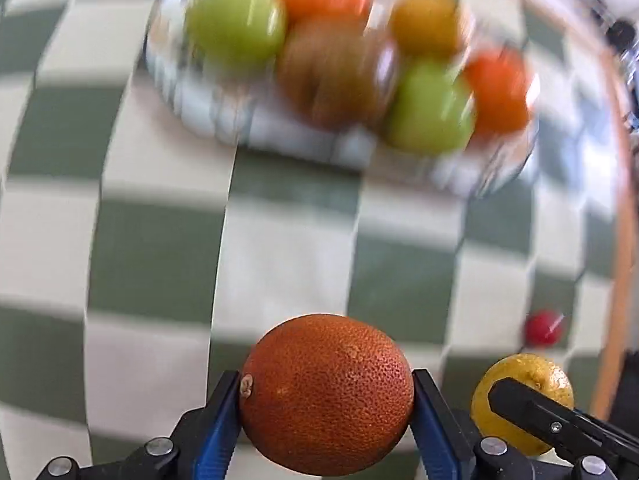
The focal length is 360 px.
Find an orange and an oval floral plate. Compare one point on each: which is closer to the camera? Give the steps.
Orange: at (325, 385), depth ~ 9.2 cm
Oval floral plate: at (235, 109), depth ~ 19.1 cm
Depths: 9.2 < 19.1
Closer to the camera: orange
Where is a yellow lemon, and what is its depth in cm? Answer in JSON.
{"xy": [549, 380], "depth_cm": 18.1}
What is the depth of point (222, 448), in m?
0.088
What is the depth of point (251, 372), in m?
0.101
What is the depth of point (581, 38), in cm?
28.9
